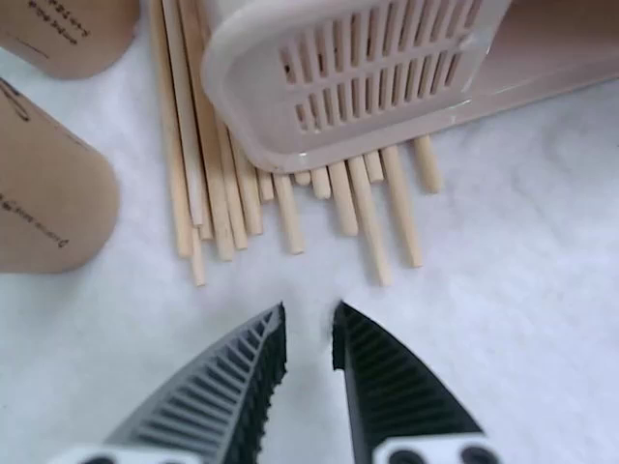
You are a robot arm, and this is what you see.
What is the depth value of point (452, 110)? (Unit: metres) about 0.148 m
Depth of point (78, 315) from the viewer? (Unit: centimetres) about 16.3 cm
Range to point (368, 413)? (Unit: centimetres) about 9.0 cm
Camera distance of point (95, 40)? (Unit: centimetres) about 16.5 cm
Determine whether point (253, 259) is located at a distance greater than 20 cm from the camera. no
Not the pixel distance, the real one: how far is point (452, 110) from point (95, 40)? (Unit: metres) about 0.134 m
